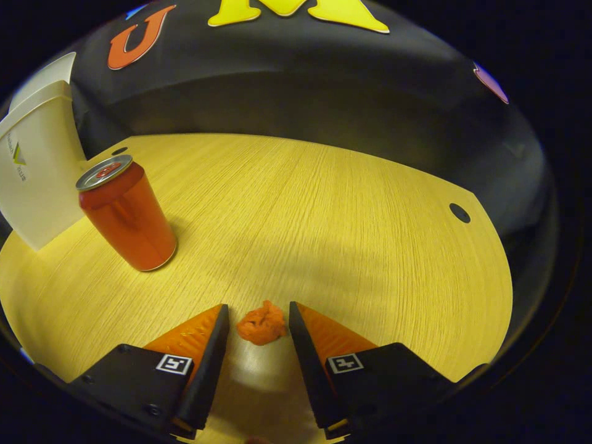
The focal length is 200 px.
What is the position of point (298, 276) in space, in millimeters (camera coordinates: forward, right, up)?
(179, 3, -58)

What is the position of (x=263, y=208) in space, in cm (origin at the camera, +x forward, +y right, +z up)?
(24.4, -4.1, 1.9)

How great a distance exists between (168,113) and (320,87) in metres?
0.409

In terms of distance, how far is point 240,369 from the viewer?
10.6cm

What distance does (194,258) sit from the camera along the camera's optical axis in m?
0.177

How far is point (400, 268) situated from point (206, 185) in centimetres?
29.0

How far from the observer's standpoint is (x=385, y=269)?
0.197m

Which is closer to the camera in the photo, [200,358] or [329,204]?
[200,358]

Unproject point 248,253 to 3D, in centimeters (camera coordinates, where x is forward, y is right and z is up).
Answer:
(19.2, -4.7, -3.6)

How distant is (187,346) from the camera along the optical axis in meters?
0.074

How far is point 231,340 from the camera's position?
12.3cm

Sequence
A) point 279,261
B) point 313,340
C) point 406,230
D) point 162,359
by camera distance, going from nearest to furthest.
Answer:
point 162,359 → point 313,340 → point 279,261 → point 406,230

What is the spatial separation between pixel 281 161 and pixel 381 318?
0.314 m

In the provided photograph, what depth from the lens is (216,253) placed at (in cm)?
18.6

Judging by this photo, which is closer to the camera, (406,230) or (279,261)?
(279,261)

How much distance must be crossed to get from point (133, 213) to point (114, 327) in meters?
0.133

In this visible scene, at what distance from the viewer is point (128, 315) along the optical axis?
114 mm

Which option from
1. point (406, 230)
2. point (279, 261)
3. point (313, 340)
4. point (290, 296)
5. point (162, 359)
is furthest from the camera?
point (406, 230)

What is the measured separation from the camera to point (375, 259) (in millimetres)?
206

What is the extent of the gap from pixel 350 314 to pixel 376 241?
0.352 feet

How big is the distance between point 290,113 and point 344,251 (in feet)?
1.149

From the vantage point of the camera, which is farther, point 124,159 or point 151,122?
point 151,122

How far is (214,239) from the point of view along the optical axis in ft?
0.652
